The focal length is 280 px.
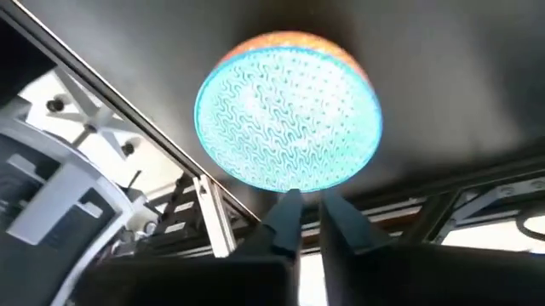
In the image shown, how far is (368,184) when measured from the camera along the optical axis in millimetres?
300

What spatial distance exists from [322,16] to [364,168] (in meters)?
0.157

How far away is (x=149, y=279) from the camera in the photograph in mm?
36

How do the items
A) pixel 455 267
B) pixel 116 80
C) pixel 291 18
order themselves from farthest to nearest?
1. pixel 116 80
2. pixel 291 18
3. pixel 455 267

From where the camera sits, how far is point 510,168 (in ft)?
0.843

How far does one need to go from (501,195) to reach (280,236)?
289 mm

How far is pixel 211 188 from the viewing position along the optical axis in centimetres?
31.1

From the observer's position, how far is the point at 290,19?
0.193m

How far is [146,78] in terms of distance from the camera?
0.765 feet

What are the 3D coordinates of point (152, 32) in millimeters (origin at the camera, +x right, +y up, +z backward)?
(-90, 91, -207)

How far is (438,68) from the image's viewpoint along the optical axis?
0.209 meters

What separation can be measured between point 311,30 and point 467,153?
0.190 m

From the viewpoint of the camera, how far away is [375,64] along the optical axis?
21.1cm

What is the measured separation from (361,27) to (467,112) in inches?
4.80

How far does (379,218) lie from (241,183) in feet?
0.533

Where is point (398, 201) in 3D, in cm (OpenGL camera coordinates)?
(13.8, -5.1, -30.3)

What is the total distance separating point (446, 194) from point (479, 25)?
0.530ft

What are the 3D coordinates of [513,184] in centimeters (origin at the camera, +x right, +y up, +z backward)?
(22.4, -2.8, -25.4)

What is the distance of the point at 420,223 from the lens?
0.918ft

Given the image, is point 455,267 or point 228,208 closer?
point 455,267

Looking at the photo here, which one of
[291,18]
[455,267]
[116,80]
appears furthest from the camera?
[116,80]

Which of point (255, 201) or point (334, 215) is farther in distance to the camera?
point (255, 201)
